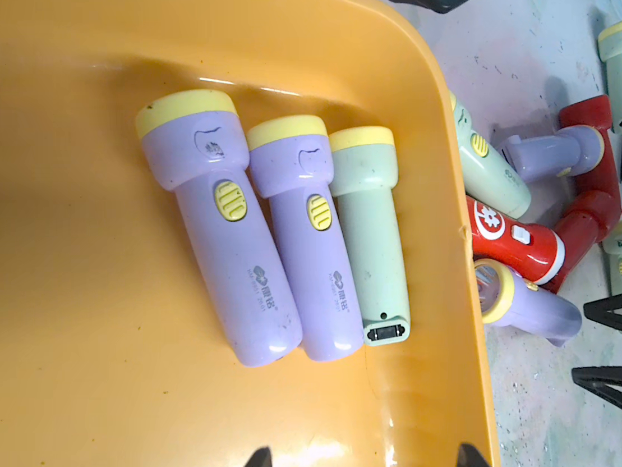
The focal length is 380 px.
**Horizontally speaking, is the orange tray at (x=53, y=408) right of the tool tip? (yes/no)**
no

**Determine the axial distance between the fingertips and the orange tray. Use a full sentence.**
Along where the gripper points, the separation between its tips and the orange tray is 5.1 cm.

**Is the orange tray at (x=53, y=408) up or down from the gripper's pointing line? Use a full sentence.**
In the gripper's own frame, the vertical direction toward the orange tray at (x=53, y=408) is down.

